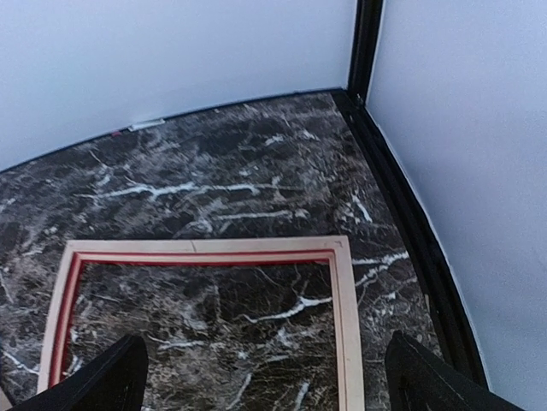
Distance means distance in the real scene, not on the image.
Prompt: Can you measure the spot at pixel column 156, row 200 to the spot at pixel column 309, row 116?
Response: ~252 mm

Prompt: Can you measure the spot at pixel column 39, row 384 to the spot at pixel column 67, row 322?
Response: ~90 mm

Prompt: Can you measure the spot at pixel column 453, row 200 to the spot at pixel column 343, row 267?
Response: ~167 mm

Prompt: Let me know the depth of the spot at pixel column 156, row 200.
Response: ~359 mm

Prompt: What is the distance between the camera and the spot at pixel column 453, row 200?
Response: ~301 mm

Prompt: Can you tell if the spot at pixel column 343, row 267 is more than 100 mm away from the camera? Reply YES or NO.
Response: YES

